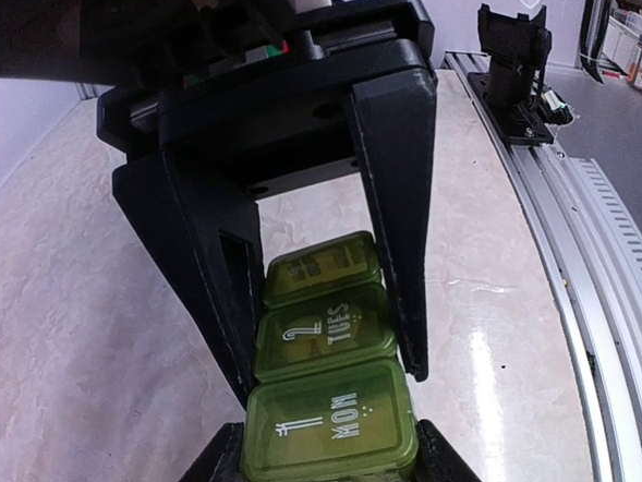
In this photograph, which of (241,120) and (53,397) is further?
(53,397)

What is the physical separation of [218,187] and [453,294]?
0.212 metres

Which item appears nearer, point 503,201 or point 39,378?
point 39,378

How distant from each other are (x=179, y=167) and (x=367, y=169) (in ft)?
0.155

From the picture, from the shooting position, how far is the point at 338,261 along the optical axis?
123mm

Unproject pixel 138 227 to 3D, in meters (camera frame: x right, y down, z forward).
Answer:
(-0.048, -0.004, 0.093)

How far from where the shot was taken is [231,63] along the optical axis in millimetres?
89

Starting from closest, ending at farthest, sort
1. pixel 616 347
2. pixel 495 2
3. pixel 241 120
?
1. pixel 241 120
2. pixel 616 347
3. pixel 495 2

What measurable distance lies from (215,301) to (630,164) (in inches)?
20.16

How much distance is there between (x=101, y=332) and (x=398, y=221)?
0.911ft

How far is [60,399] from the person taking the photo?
0.228 meters

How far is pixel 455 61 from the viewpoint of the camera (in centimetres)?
60.3

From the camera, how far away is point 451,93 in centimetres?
50.5

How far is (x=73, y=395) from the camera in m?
0.231

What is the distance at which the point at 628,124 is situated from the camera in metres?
0.436

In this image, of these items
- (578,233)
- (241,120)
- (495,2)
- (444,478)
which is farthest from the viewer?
(495,2)

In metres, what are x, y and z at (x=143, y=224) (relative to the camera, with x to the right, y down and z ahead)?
(-0.046, -0.005, 0.093)

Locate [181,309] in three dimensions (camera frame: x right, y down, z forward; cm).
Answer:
(-10.8, 5.2, 28.2)

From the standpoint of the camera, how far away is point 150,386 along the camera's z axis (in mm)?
237

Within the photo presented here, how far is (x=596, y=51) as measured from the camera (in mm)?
534

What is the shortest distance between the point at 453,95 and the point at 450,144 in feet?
0.449

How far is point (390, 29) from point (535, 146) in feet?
1.306

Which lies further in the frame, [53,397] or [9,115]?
[9,115]
